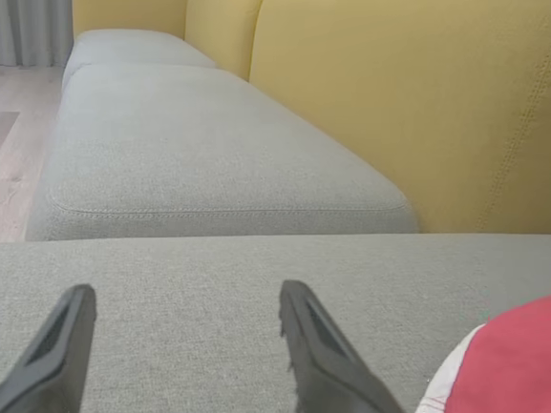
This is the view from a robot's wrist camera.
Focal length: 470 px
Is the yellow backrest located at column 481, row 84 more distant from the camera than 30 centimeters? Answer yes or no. Yes.
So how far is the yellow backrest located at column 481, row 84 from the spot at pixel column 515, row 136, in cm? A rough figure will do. Just about 9 centimeters.
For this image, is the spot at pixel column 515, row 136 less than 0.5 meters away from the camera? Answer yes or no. No.
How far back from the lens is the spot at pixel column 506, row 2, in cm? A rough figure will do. About 70 centimeters from the camera.
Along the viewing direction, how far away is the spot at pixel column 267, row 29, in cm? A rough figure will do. The camera is 150 centimeters from the spot at pixel column 267, row 29.
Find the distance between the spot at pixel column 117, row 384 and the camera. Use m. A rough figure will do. That's 0.25 meters.
